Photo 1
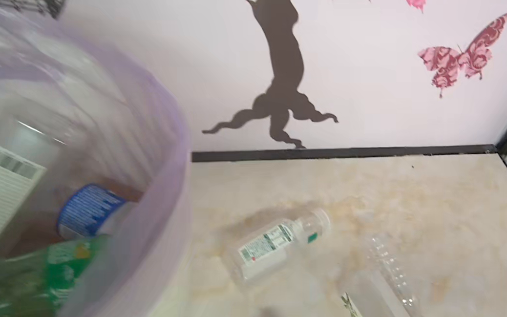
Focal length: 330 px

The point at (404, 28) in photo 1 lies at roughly 51.4cm from the camera.
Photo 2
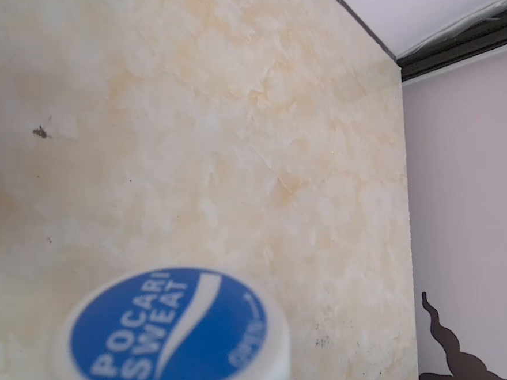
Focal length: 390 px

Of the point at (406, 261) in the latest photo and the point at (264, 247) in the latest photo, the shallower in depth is the point at (264, 247) in the latest photo.
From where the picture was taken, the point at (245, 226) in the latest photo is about 34.3cm away.
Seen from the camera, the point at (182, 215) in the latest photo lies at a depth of 28.9cm.
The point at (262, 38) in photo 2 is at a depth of 40.7cm.
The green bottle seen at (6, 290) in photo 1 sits 30.2cm from the camera.
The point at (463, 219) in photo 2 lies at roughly 66.6cm from the camera.
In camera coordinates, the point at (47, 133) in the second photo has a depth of 21.7cm.
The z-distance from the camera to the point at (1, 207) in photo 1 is 32.7cm.
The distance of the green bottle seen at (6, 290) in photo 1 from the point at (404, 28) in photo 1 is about 56.8cm.
